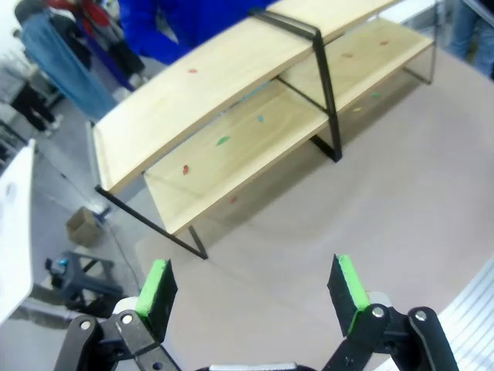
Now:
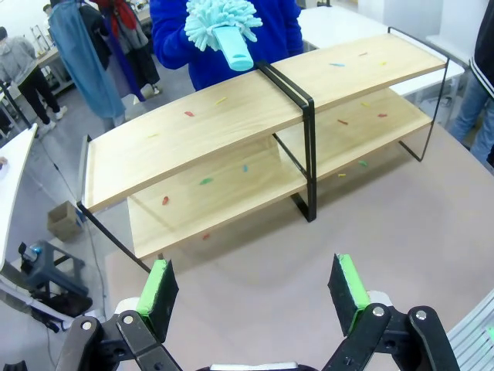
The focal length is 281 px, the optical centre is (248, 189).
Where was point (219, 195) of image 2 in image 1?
[240, 151]
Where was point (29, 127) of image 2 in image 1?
[27, 144]
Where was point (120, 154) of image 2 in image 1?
[129, 129]
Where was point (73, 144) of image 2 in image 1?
[76, 148]
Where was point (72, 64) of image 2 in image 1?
[54, 74]
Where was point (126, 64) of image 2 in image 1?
[108, 60]
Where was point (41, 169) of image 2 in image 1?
[49, 182]
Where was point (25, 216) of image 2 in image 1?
[44, 234]
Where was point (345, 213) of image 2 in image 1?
[369, 147]
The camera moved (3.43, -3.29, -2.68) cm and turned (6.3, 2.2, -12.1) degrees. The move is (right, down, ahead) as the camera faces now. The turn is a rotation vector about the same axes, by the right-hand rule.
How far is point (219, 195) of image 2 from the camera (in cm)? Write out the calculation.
Match in image 1: (240, 151)
Lens distortion: small
Corrected for the turn = (240, 151) rotated by (-6.3, -2.2, 12.1) degrees = (234, 180)
Shift in x = 234 - 219 = 15 px
Pixels from centre = 234 - 248 = -14 px
Depth = (focal length * move right - pixels from centre * move ahead) / shift = (281 * 3.43 - (-14) * (-2.68)) / 15 = (963.83 - 37.52) / 15 = 926.31 / 15 = 61.8 cm
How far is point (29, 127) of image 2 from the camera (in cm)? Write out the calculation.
Match in image 1: (27, 144)
Lens distortion: too large to triangulate
Depth by eye ≈ 149.0 cm
